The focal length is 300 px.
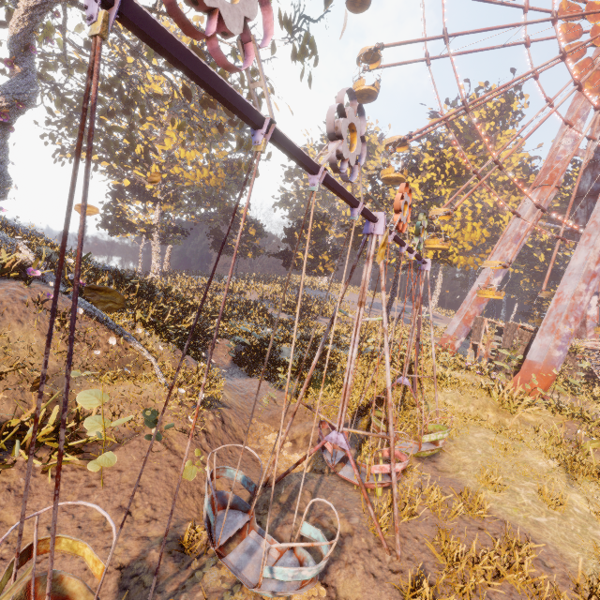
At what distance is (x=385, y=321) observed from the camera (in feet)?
18.7

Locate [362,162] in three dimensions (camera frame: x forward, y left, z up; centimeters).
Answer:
(482, -100, 221)

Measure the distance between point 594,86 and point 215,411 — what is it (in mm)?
34117

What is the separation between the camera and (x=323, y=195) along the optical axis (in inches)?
2452

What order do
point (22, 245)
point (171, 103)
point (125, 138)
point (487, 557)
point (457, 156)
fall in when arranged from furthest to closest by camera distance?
point (457, 156) → point (125, 138) → point (171, 103) → point (22, 245) → point (487, 557)

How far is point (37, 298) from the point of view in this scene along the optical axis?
8211 mm

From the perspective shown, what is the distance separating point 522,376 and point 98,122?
4167 centimetres

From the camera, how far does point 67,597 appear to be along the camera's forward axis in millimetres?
3684

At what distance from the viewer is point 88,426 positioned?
18.0 ft

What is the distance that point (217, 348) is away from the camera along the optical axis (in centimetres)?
1684

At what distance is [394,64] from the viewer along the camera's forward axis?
20266 millimetres

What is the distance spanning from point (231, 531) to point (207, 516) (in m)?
0.48

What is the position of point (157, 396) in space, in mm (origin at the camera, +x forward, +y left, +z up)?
(8047, 3810, -2578)

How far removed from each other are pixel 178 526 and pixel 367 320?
18.0 ft

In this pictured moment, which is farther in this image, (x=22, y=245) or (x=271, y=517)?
(x=22, y=245)

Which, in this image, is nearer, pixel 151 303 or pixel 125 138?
pixel 151 303

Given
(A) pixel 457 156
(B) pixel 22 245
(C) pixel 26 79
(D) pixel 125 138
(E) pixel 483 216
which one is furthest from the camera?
(E) pixel 483 216

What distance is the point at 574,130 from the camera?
22.9 metres

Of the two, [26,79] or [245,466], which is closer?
[245,466]

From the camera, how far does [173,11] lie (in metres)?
1.99

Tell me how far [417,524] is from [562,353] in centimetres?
1690

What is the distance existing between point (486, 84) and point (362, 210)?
5955 centimetres

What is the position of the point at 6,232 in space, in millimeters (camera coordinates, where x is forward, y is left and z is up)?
(11172, 10945, 2496)
